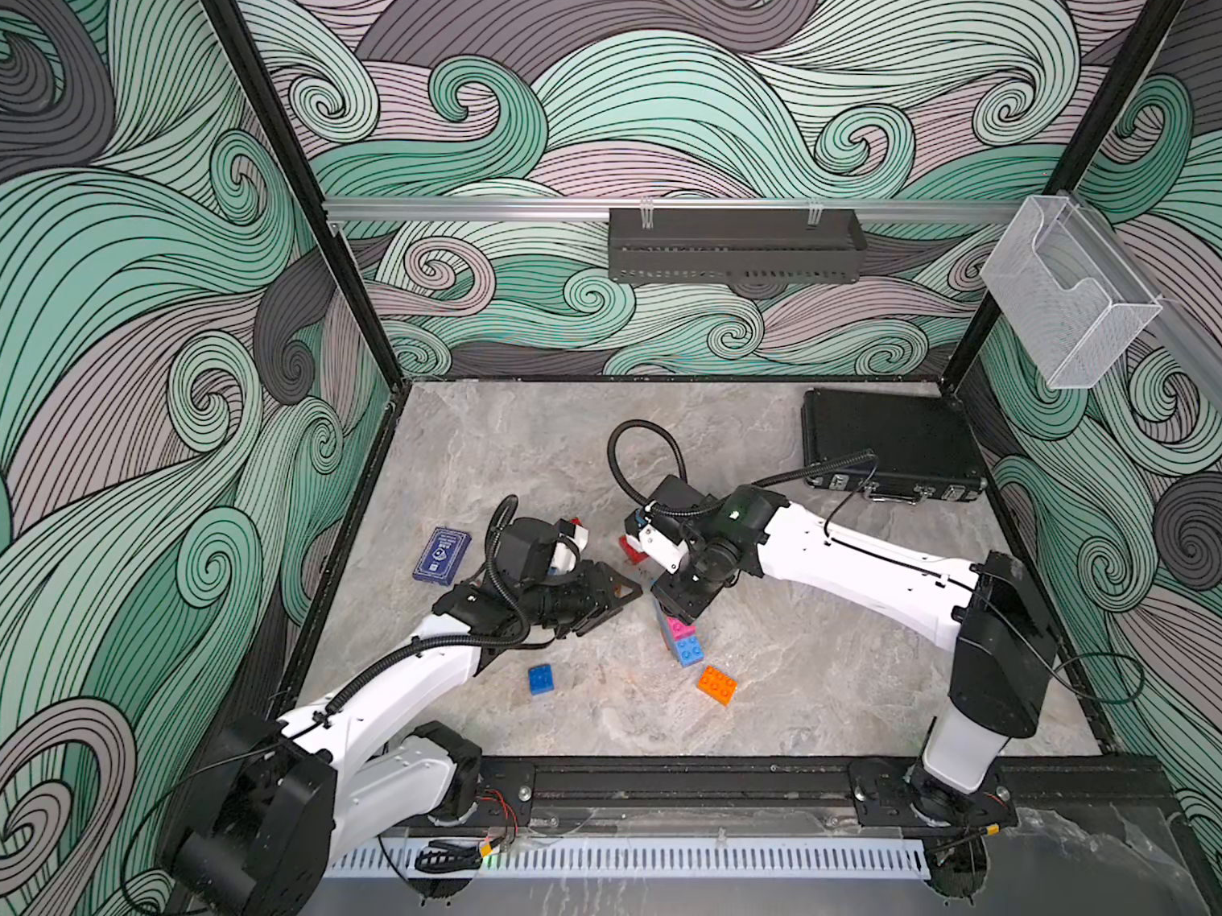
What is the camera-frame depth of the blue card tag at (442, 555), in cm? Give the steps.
Opposite edges: (431, 583), (452, 527)
True size ≈ 9.4 cm
Apparent size = √((452 − 431)² + (583 − 527)²) = 60 px
Focal length ≈ 590 px
Distance from the camera = focal length × true size / apparent size = 590 × 9.4 / 60 = 92.4 cm
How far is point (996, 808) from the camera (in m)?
0.738
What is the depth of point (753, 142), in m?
0.904
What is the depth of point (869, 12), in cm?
78.1
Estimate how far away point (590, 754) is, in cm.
78.8
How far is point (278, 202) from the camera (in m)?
0.903
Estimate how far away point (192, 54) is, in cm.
73.3
